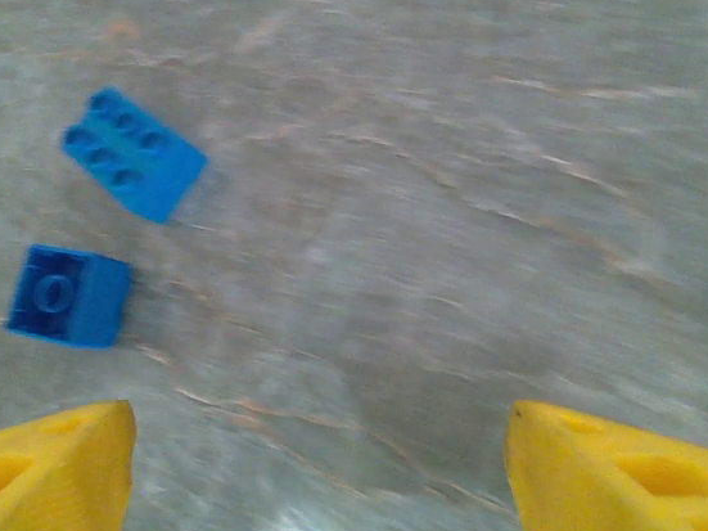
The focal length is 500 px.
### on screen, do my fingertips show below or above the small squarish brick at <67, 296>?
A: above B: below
B: below

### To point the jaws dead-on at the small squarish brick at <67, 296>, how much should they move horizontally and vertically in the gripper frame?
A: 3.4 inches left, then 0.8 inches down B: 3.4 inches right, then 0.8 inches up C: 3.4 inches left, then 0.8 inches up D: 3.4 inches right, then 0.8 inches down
A: 3.4 inches left, then 0.8 inches down

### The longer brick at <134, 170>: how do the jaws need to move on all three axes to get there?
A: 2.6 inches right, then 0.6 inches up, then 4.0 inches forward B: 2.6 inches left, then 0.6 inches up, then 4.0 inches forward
B: 2.6 inches left, then 0.6 inches up, then 4.0 inches forward

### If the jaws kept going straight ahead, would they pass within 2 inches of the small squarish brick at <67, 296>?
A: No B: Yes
A: No

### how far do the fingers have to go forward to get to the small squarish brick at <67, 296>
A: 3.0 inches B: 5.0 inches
A: 3.0 inches

